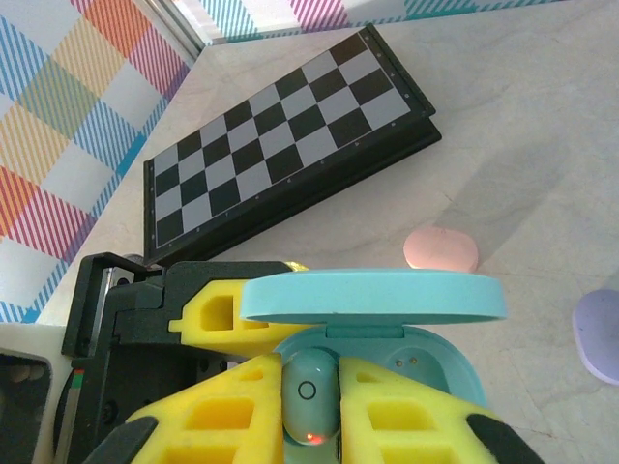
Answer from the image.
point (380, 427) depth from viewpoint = 6.9 centimetres.
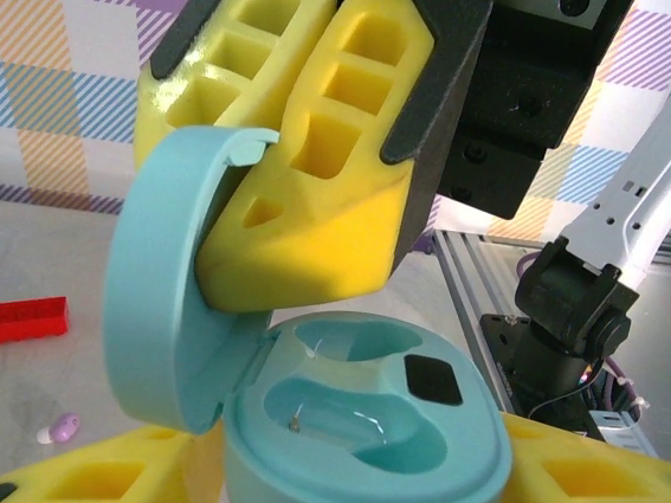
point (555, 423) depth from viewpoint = 41.4 centimetres.
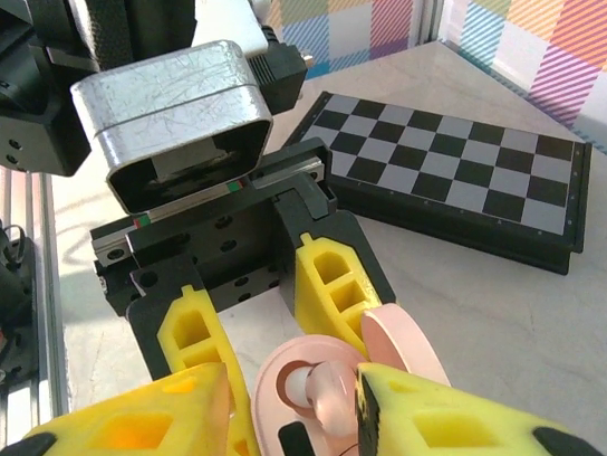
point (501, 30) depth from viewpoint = 70.3 centimetres.
